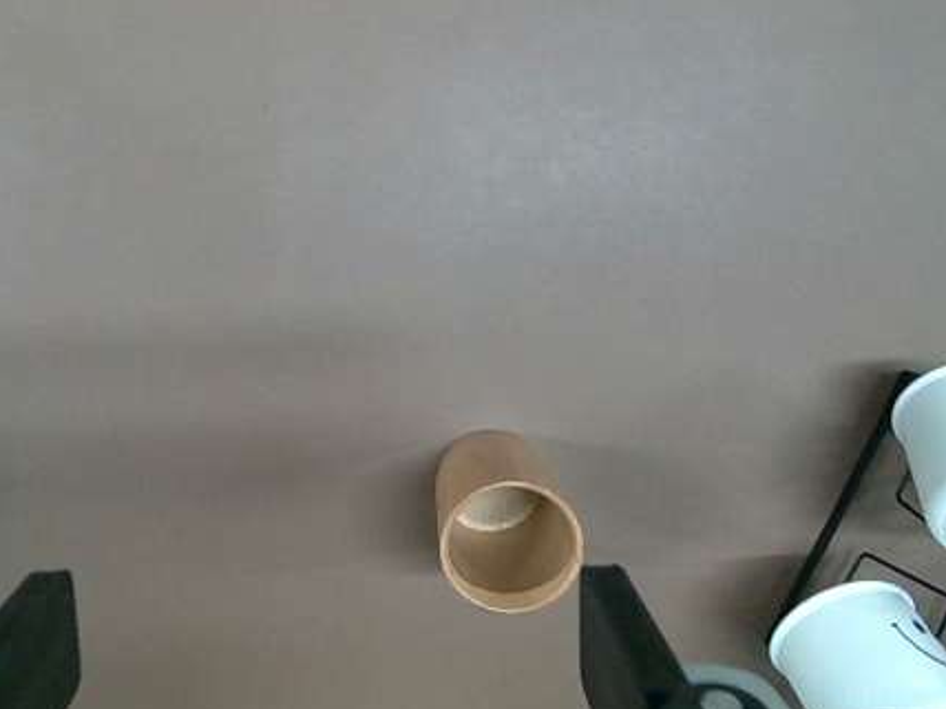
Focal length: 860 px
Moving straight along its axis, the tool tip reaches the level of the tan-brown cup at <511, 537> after 0.398 metres.
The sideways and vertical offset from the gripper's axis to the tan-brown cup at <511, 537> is 0.099 metres right and 0.172 metres down.
